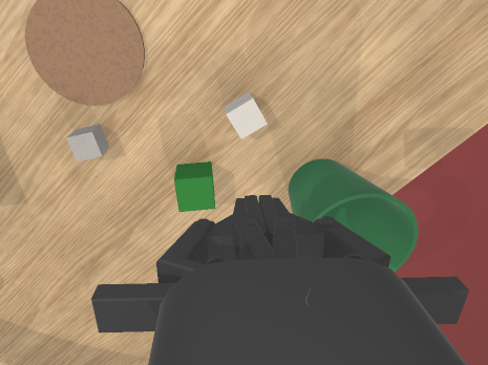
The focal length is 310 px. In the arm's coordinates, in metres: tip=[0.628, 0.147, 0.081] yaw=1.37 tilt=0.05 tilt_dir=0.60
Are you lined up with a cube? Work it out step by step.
Cube: at (245, 115)
Where the gripper would land: (231, 121)
Offset right in the picture ~ 0.011 m
Offset up in the picture ~ 0.004 m
Picture right, in the arm's axes = (cos(yaw), sin(yaw)) = (cos(1.37), sin(1.37)) = (0.199, 0.980)
Picture up, in the arm's axes = (-sin(yaw), cos(yaw)) = (-0.980, 0.199)
Move = offset right * picture right + offset up * picture up = 0.011 * (0.199, 0.980) + 0.004 * (-0.980, 0.199) = (-0.002, 0.012) m
Goal = tip + move = (0.628, 0.147) + (-0.002, 0.012) = (0.626, 0.159) m
Distance to move = sqrt((-0.002)**2 + 0.012**2) = 0.012 m
Lined up (within 0.02 m)? 0.012 < 0.02, so yes
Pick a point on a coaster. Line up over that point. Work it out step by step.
Coaster: at (84, 44)
Where the gripper would land: (231, 121)
Offset right in the picture ~ -0.111 m
Offset up in the picture ~ 0.057 m
Picture right, in the arm's axes = (cos(yaw), sin(yaw)) = (cos(1.37), sin(1.37)) = (0.199, 0.980)
Picture up, in the arm's axes = (-sin(yaw), cos(yaw)) = (-0.980, 0.199)
Move = offset right * picture right + offset up * picture up = -0.111 * (0.199, 0.980) + 0.057 * (-0.980, 0.199) = (-0.078, -0.097) m
Goal = tip + move = (0.628, 0.147) + (-0.078, -0.097) = (0.550, 0.050) m
Distance to move = sqrt((-0.078)**2 + (-0.097)**2) = 0.124 m
Lined up before moving (within 0.02 m)? 0.124 >= 0.02, so no
